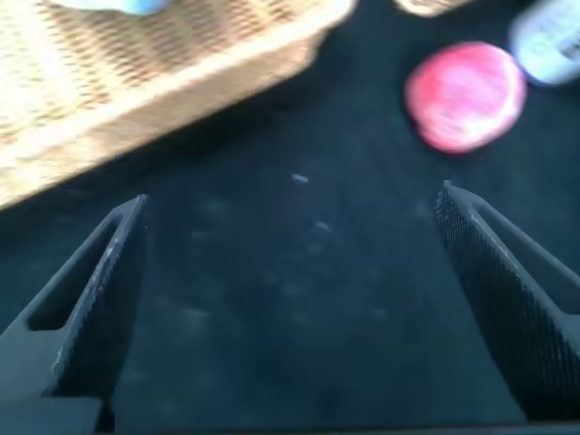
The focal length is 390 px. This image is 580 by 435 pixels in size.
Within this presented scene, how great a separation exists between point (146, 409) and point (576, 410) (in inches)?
8.77

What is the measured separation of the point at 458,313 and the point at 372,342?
0.244ft

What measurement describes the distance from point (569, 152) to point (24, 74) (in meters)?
0.426

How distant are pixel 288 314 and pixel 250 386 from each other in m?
0.051

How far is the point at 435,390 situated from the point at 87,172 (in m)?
0.283

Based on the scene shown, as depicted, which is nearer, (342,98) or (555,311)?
(555,311)

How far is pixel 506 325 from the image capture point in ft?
0.302

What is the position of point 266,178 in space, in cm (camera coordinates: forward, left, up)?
(26.9, 1.7, 2.7)

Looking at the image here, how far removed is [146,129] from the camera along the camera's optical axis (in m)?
0.230

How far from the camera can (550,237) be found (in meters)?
0.339

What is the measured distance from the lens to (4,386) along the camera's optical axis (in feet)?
0.200

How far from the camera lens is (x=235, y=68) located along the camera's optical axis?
0.696 ft

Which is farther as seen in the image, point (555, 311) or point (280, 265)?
point (280, 265)

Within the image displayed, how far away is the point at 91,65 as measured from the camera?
9.28 inches

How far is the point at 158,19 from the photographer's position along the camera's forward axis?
0.824 ft

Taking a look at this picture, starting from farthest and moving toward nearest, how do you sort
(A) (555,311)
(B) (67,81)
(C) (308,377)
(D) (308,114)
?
(D) (308,114) → (C) (308,377) → (B) (67,81) → (A) (555,311)

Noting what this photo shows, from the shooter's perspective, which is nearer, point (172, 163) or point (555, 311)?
point (555, 311)

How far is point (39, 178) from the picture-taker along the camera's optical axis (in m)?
0.210

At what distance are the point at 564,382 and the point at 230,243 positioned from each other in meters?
0.202

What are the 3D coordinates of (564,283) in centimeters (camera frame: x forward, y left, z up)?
(8.6, -5.7, -1.4)

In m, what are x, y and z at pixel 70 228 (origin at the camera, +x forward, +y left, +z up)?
(0.227, 0.133, -0.007)

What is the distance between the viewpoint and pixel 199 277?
0.247 metres

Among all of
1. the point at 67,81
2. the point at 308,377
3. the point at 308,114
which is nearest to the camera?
the point at 67,81
